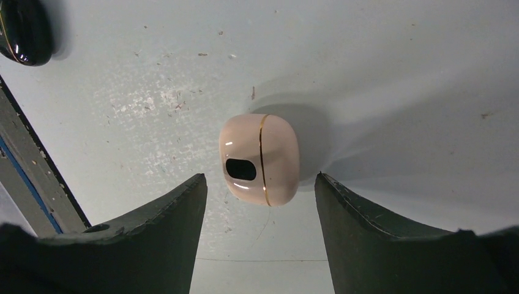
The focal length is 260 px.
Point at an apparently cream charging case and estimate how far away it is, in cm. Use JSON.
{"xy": [258, 140], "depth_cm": 13.1}
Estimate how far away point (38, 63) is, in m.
0.192
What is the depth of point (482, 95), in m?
0.108
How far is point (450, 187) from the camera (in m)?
0.127
